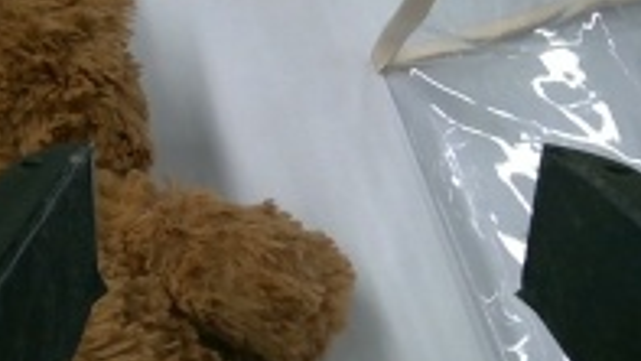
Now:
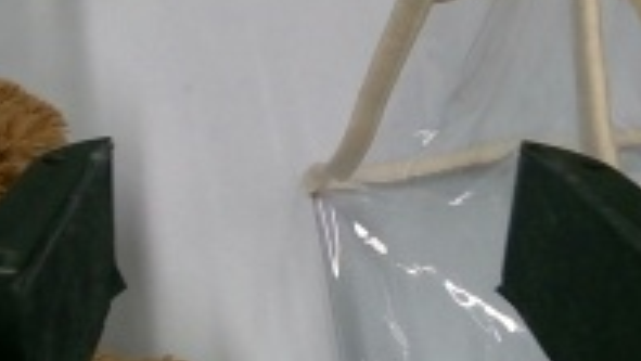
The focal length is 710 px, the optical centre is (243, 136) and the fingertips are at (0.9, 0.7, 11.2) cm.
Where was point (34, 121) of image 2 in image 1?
out of view
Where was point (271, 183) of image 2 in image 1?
[337, 65]
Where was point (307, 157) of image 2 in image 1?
[370, 39]
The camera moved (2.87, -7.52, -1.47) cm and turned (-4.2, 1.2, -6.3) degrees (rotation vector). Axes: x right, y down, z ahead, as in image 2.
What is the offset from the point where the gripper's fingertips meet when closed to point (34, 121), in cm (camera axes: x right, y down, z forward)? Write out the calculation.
Match in image 1: out of view, so can't triangulate
Estimated depth ~ 26.1 cm
Right of the camera = (x - centre x) * depth / focal length = (34 - 243) * 26.1 / 710 = -7.7 cm
Down from the camera = (y - centre y) * depth / focal length = (121 - 136) * 26.1 / 710 = -0.6 cm
Offset = (right, down, depth) - fingertips = (-7.7, -0.6, 26.1) - (0.9, 0.7, 11.2) = (-8.6, -1.3, 14.9) cm
Is that point where the fingertips would close? no
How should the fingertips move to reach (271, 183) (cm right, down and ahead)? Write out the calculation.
Match in image 1: (337, 65)
Lens distortion: small
With the camera's turn undone = (337, 65) rotated by (4.2, -1.2, 6.3) degrees = (333, 22)
Parallax in y = 22 - 183 = -161 px
Pixels from centre = 22 - 136 = -114 px
Depth = (focal length * move down - pixels from centre * move ahead) / parallax = (710 * (-7.52) - (-114) * (-1.47)) / (-161) = (-5339.2 - 167.58) / (-161) = -5506.78 / (-161) = 34.2 cm
Right of the camera = (x - centre x) * depth / focal length = (271 - 243) * 34.2 / 710 = 1.3 cm
Down from the camera = (y - centre y) * depth / focal length = (183 - 136) * 34.2 / 710 = 2.3 cm
Offset = (right, down, depth) - fingertips = (1.3, 2.3, 34.2) - (0.9, 0.7, 11.2) = (0.4, 1.6, 23.0) cm
Is that point where the fingertips would close? no
